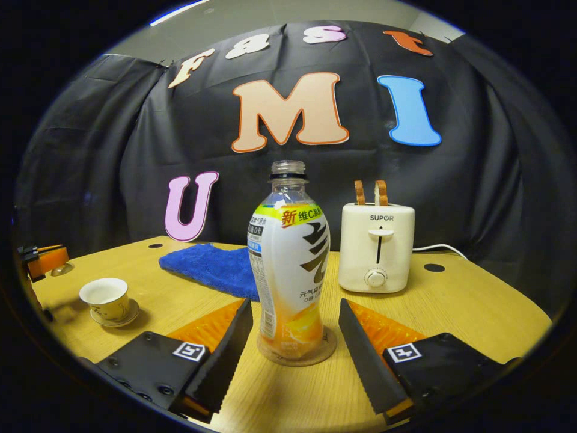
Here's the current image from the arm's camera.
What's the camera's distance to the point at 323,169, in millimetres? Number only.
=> 625
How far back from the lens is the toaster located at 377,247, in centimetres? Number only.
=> 29.3
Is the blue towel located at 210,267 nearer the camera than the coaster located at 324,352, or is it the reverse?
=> coaster
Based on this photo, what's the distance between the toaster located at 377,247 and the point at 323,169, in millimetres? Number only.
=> 409
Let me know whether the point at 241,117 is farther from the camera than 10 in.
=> yes
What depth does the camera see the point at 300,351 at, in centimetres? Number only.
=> 15.3
